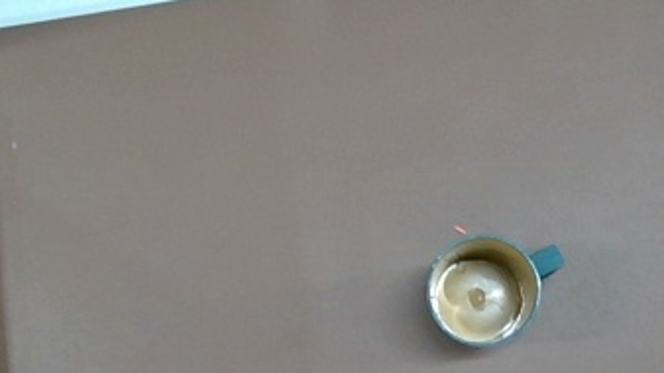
**Question:** Could you estimate how far the cup is from the camera, in inches? A rough figure will do. Reply in plain English.
**Answer:** It's about 25in away.

**Question:** Jaw opening for the cup, in inches? A rough figure will do. Reply in plain English.
**Answer:** Looks like 4in.

